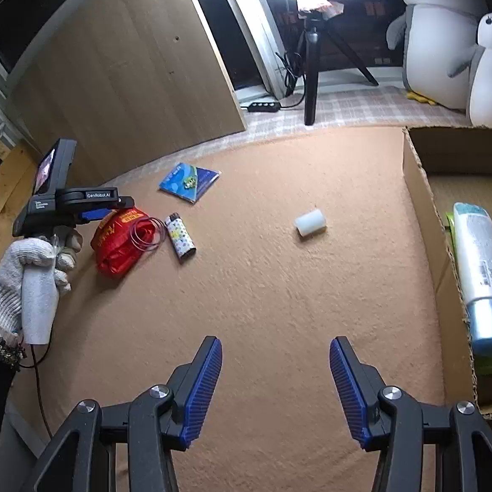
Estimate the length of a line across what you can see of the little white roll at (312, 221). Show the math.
Physical size: about 2.9 cm
Opposite edges: (297, 229), (323, 216)
Size in the image = sqrt((323 - 297)^2 + (229 - 216)^2) = 29 px
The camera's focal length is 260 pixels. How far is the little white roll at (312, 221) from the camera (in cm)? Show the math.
Depth = focal length * physical size / size in the image = 260 * 2.9 / 29 = 26.0 cm
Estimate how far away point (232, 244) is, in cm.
28.3
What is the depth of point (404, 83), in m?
0.33
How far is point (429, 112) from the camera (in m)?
0.30
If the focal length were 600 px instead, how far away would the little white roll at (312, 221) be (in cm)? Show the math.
Depth = focal length * physical size / size in the image = 600 * 2.9 / 29 = 60.0 cm
